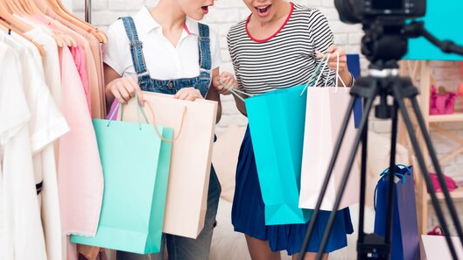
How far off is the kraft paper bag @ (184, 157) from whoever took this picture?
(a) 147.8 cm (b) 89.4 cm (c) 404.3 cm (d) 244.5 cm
d
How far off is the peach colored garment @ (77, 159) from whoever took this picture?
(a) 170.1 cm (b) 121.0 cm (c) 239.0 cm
c
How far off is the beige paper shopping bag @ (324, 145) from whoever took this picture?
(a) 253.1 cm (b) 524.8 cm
a
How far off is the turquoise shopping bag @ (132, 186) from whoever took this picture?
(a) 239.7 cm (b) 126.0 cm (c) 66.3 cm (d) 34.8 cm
a
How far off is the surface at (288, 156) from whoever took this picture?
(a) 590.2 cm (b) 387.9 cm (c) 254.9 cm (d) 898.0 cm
c
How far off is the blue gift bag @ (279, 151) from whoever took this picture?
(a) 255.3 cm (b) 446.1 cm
a
